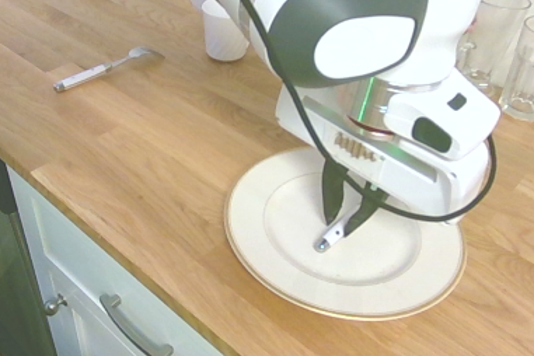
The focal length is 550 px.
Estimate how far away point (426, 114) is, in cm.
41.6
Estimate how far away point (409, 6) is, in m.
0.344
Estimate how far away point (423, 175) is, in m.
0.464
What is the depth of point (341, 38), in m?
0.344
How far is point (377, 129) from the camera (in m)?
0.464
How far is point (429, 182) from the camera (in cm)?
46.3
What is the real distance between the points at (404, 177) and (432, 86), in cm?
9.4
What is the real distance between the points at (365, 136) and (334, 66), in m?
0.153
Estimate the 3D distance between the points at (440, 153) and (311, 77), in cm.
14.1
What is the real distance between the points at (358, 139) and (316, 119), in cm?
4.6
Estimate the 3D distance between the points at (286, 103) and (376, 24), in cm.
20.4
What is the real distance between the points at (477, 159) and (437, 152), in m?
0.031
